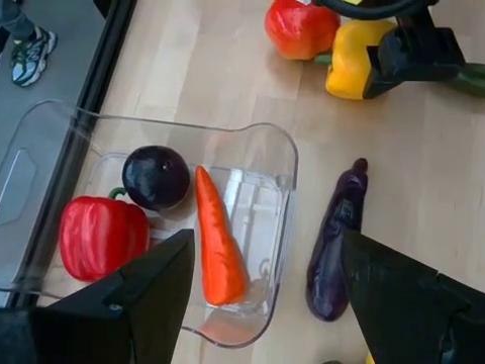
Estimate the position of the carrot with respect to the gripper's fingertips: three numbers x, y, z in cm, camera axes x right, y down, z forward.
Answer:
[-3.3, 3.6, 20.4]
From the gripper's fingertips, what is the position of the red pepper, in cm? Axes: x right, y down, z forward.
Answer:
[-13.5, 2.5, 18.3]
